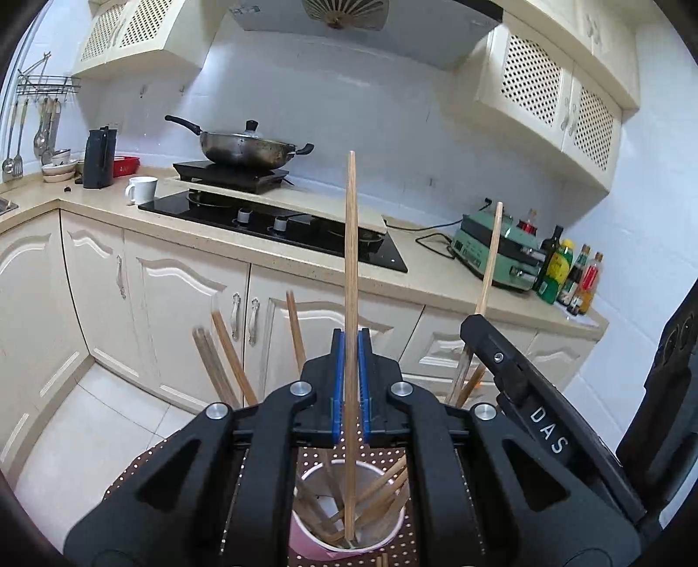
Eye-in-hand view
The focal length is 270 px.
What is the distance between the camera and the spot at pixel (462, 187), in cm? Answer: Roughly 104.2 cm
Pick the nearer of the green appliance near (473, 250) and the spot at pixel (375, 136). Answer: The green appliance near (473, 250)
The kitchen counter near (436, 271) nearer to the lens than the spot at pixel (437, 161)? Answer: Yes
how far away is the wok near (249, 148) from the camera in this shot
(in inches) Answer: Roughly 25.6 in
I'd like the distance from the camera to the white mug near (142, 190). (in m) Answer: Roughly 0.572 m
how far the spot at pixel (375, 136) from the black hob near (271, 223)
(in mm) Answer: Roughly 600 mm
